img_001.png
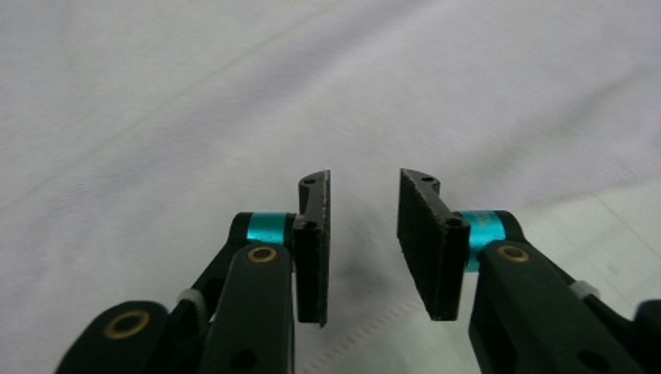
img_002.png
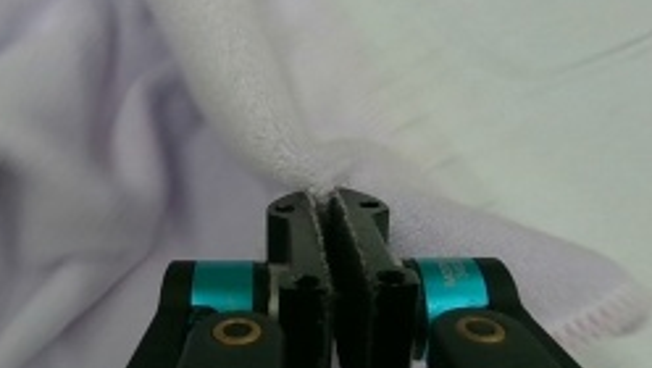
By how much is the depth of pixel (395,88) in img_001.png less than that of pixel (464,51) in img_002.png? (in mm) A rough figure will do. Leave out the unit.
40

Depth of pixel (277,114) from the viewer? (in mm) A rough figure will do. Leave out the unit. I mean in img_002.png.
133

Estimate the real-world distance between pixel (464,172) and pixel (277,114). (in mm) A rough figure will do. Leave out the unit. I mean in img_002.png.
72

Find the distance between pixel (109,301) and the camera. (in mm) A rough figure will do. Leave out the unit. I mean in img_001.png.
128

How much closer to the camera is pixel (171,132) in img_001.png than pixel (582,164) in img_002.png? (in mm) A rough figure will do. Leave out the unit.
28

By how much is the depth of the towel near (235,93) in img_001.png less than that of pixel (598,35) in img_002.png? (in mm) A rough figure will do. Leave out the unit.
44

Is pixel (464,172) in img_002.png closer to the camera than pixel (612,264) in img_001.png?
No.

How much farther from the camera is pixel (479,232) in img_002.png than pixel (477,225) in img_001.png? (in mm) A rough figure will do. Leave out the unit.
53

